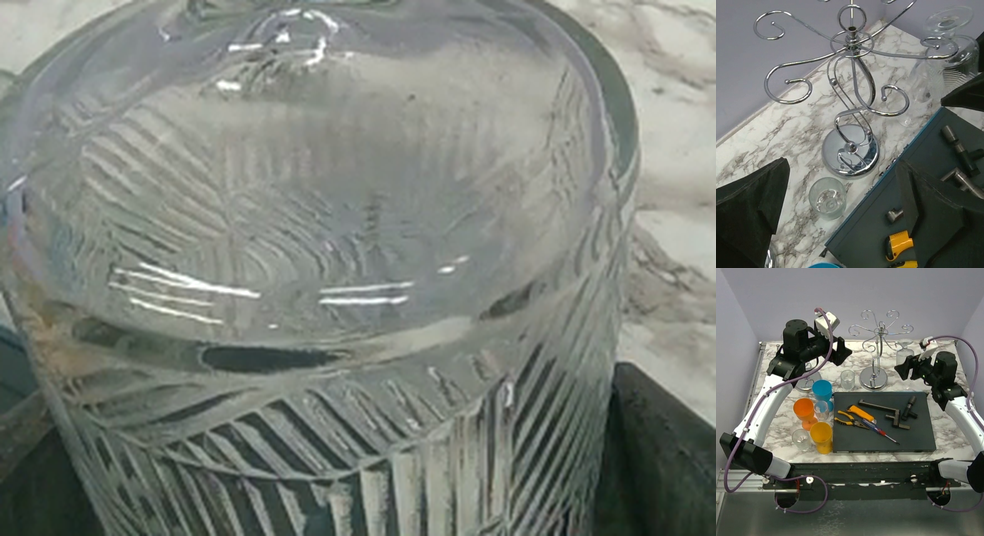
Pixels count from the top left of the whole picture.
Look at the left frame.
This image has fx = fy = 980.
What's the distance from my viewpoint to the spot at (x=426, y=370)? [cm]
Around 8.0 centimeters.

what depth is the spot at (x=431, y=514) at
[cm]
Around 9.2 centimeters.

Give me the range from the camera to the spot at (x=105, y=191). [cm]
Around 8.5 centimeters.

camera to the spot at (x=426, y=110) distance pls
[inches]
Around 3.3 inches.

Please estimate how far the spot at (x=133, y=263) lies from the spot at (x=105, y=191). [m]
Around 0.008 meters.

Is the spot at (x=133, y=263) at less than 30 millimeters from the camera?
No.

